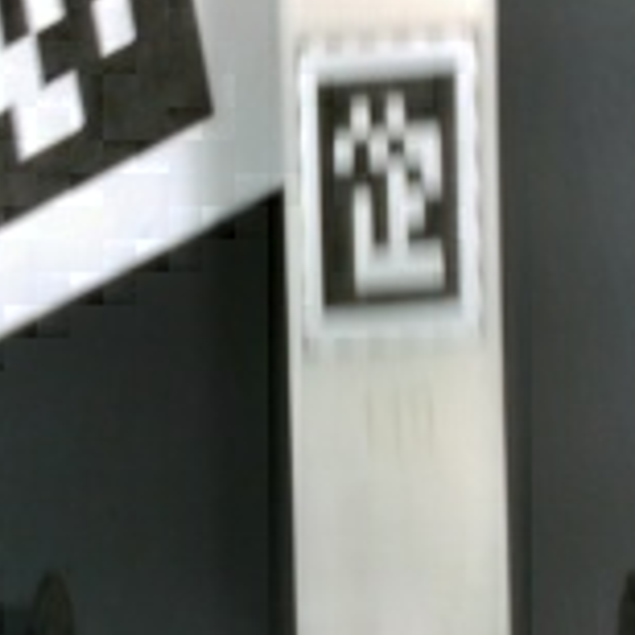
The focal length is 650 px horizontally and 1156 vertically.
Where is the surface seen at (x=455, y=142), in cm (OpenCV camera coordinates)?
(1.9, -1.4, 9.2)

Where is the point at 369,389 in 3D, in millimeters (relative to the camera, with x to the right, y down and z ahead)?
(7, 6, 93)

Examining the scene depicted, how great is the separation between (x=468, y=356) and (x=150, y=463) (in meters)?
0.061

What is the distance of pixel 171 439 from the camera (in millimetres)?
122

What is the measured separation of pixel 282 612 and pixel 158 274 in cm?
4.2

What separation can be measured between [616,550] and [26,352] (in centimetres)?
11.2

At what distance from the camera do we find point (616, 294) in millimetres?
121

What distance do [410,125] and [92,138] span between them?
0.203ft

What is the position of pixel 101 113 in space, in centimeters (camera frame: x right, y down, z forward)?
(-4.0, -2.1, 12.0)

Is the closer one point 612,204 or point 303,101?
point 303,101

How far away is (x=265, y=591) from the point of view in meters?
0.122

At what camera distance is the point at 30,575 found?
12.2 centimetres

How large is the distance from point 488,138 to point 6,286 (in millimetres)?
88

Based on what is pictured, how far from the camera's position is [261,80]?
120 millimetres

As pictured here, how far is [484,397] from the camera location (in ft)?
0.306

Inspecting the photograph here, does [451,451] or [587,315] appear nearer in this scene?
[451,451]

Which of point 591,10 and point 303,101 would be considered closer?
point 303,101

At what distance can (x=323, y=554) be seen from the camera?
0.094 meters

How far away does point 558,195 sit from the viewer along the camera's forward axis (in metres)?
0.121

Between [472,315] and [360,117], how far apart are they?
2.2cm

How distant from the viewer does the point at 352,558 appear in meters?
0.094
